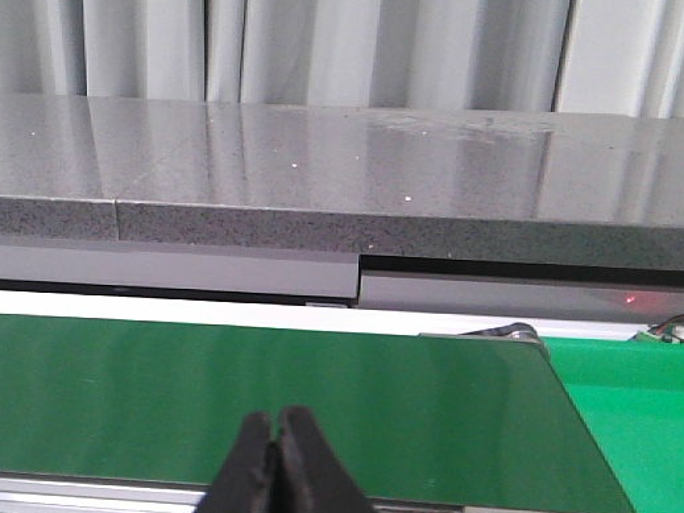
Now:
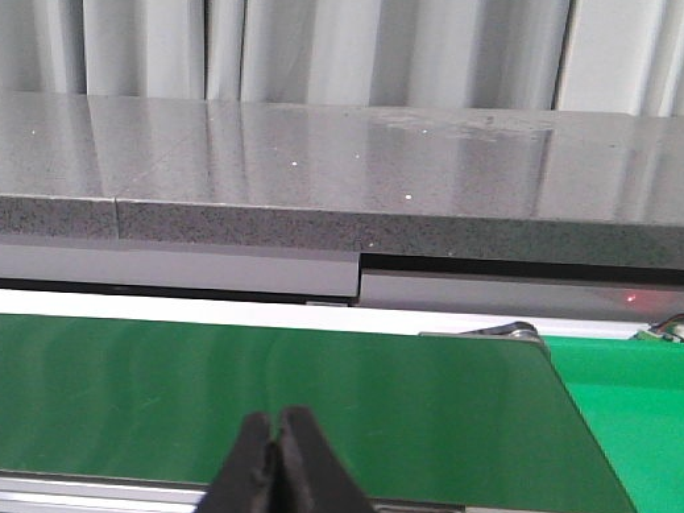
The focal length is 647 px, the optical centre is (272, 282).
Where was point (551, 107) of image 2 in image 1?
[551, 109]
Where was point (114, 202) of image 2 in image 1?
[114, 203]
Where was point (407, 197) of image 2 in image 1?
[407, 198]
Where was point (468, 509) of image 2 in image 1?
[467, 509]
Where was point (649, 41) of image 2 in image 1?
[648, 43]
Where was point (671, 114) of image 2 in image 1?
[670, 115]
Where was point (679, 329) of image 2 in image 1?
[678, 330]
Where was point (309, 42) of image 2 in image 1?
[308, 44]
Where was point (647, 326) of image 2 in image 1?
[646, 327]
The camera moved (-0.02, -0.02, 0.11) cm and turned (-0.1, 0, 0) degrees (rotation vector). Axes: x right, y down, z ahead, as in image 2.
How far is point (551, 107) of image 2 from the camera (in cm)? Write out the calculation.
In image 1: (551, 109)
Lens distortion: small
Without the rotation = (551, 109) rotated by (0.1, 0, 0) degrees = (551, 108)
Shift in y = 108 − 107 = 1 px, too small to triangulate
Depth ≈ 110.9 cm
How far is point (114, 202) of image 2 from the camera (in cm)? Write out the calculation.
In image 1: (114, 203)
Lens distortion: small
Without the rotation = (114, 203) rotated by (0.1, 0, 0) degrees = (114, 202)
Shift in x = 114 − 114 = 0 px, too small to triangulate
Depth ≈ 57.4 cm
